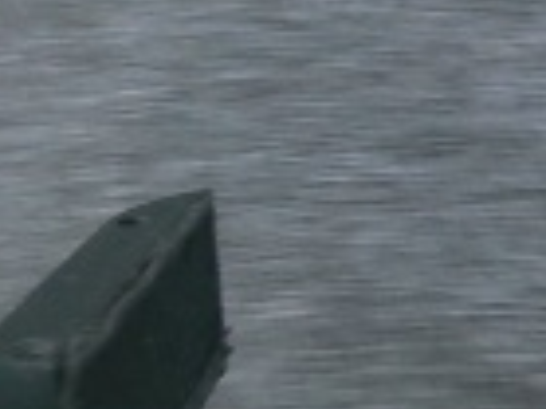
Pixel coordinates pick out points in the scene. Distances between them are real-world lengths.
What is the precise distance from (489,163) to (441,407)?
0.049 m

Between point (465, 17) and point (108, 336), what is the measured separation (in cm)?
13.4

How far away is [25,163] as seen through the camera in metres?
0.192

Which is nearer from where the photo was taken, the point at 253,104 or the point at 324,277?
the point at 324,277

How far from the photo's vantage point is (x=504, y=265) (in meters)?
0.155

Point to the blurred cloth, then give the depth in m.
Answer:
(371, 108), 0.178 m

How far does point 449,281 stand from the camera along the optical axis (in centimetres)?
15.7

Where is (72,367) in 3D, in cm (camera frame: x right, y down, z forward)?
(-1.4, 1.2, 6.9)

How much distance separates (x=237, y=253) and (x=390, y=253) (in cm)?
3.0

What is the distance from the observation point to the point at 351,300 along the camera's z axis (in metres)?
0.160

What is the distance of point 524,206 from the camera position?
16.0 cm

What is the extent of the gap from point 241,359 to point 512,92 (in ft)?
0.250

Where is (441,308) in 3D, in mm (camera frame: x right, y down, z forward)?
(31, 19, 155)

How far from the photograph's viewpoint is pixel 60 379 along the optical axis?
2.67 inches

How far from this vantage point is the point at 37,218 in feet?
0.605

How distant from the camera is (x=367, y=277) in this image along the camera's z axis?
0.161 meters
